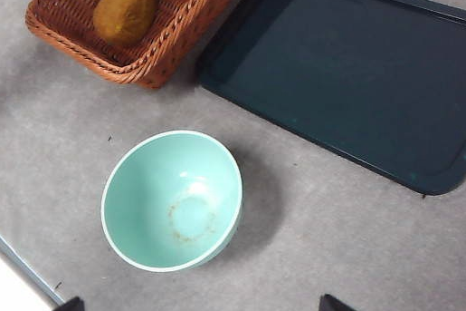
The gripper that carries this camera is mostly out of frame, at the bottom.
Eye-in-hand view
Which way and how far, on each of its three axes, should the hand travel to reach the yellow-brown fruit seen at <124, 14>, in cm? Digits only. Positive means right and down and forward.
[-8.0, -10.8, +36.6]
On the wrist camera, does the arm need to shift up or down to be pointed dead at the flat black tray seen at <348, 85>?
up
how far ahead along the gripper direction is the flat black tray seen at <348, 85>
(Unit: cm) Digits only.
27.5
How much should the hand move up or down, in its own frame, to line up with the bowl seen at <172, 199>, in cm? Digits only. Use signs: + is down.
+5.5
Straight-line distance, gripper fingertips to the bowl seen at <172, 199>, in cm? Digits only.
26.0
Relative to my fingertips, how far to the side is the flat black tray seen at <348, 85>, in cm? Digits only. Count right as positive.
+13.0
